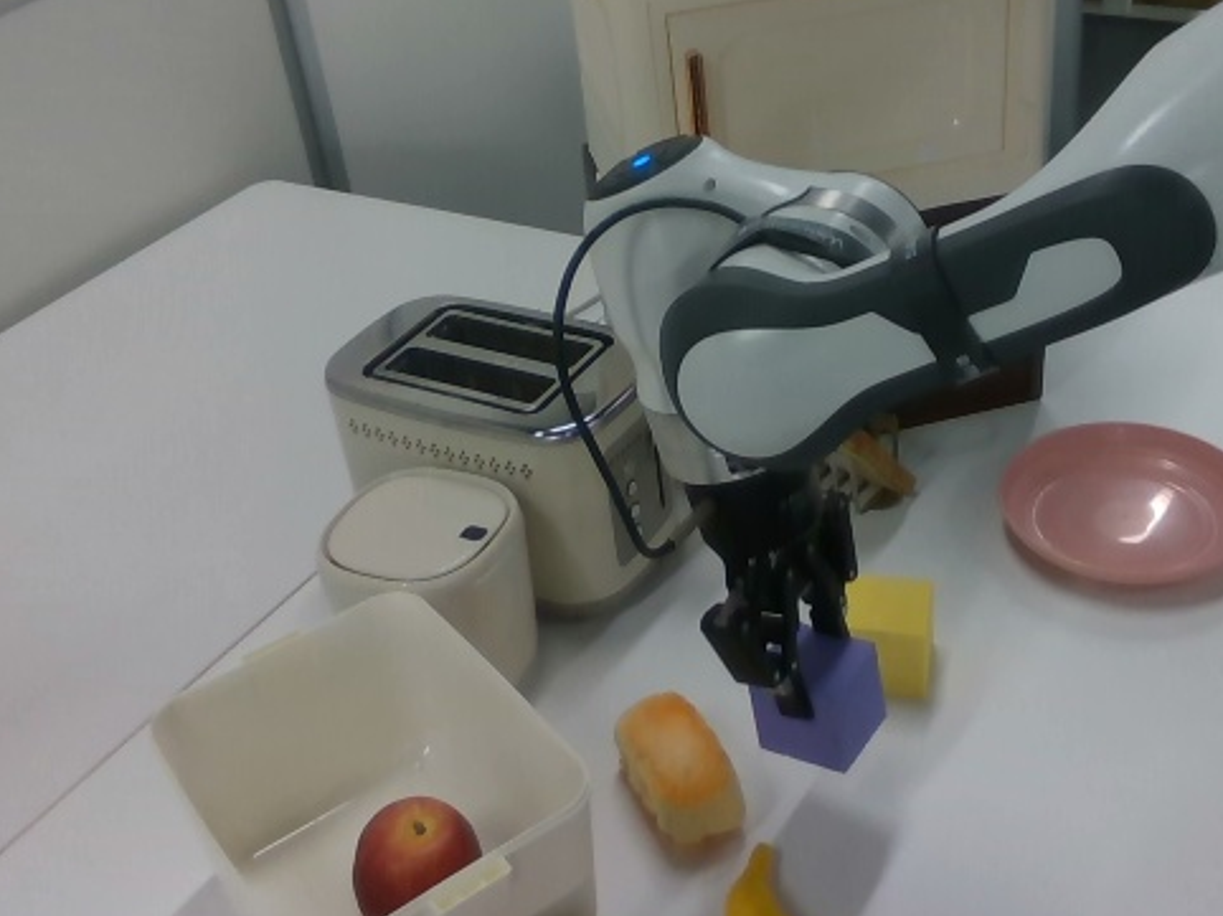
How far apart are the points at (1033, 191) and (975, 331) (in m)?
0.06
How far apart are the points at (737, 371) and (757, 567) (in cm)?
22.5
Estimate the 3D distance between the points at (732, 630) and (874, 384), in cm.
24.2
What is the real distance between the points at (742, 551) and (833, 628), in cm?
12.2
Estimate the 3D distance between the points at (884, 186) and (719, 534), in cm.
22.2
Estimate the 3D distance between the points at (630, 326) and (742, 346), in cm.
13.8
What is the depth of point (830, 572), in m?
0.93
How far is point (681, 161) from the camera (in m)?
0.77
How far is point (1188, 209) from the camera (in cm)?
60.7
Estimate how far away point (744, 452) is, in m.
0.71
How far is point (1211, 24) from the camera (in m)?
0.63
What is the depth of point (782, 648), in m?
0.90
